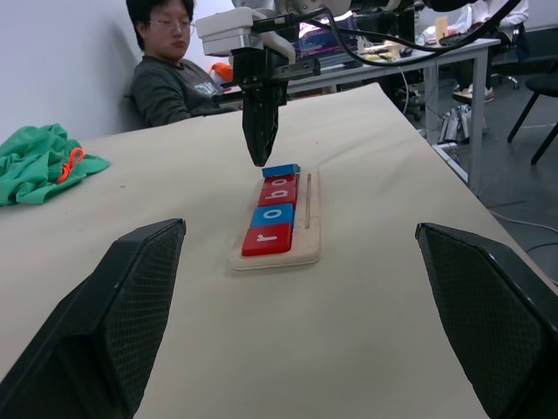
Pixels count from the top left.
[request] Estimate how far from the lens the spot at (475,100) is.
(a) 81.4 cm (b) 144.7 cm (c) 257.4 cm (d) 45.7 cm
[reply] b
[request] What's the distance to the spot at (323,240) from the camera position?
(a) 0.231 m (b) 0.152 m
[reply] a
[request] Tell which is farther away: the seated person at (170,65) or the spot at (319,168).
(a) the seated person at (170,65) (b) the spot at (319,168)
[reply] a
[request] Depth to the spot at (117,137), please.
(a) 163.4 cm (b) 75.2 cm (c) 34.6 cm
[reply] b
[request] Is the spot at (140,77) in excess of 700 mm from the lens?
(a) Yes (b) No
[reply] a
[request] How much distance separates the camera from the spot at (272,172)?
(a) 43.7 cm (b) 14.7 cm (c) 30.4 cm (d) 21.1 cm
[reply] c
